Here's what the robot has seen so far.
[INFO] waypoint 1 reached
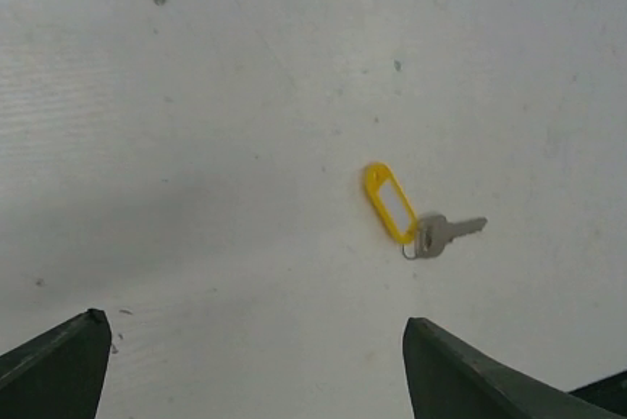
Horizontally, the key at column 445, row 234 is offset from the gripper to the right.
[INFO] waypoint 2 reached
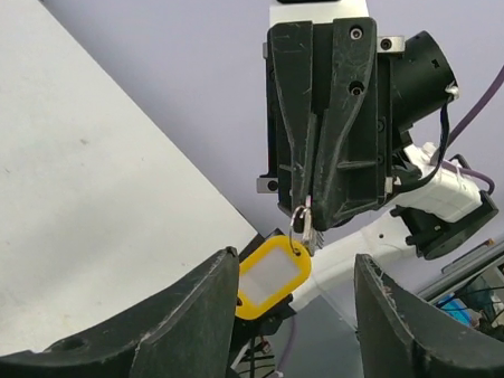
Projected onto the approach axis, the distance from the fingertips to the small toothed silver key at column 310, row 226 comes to 0.02 m.
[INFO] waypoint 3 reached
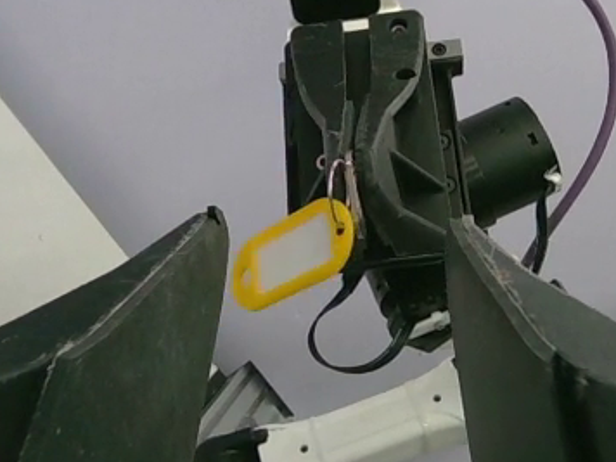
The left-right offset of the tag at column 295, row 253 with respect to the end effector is 0.01 m left.
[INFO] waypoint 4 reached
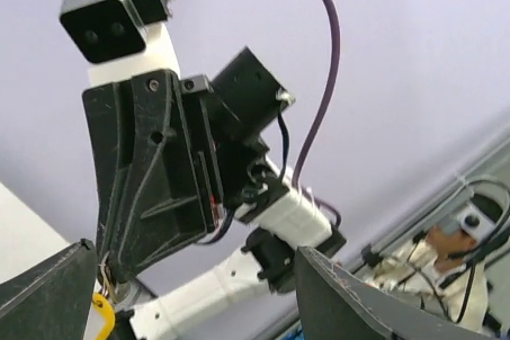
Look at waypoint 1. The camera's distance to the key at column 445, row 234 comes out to 0.33 m.
